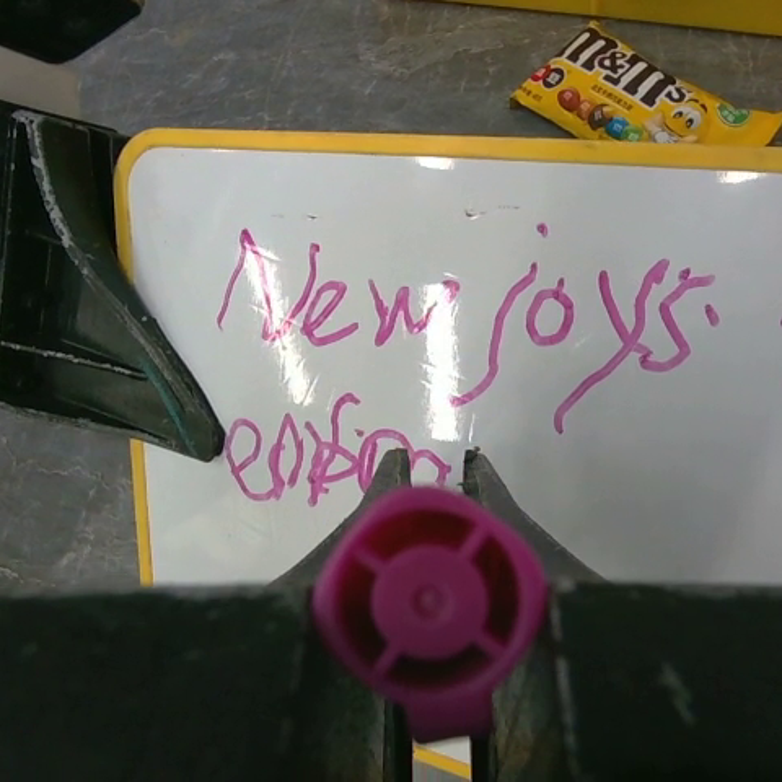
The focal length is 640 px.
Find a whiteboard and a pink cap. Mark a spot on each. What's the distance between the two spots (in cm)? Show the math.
Whiteboard: at (704, 351), depth ≈ 16.0 cm
Pink cap: at (429, 598), depth ≈ 5.5 cm
Gap across the image ≈ 7.2 cm
Depth gap = 16.0 − 5.5 = 10.5 cm
Total distance = √(gap across the image² + depth gap²) = √(7.2² + 10.5²) = 12.7 cm
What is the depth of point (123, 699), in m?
0.04
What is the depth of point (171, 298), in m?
0.22
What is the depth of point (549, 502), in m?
0.18
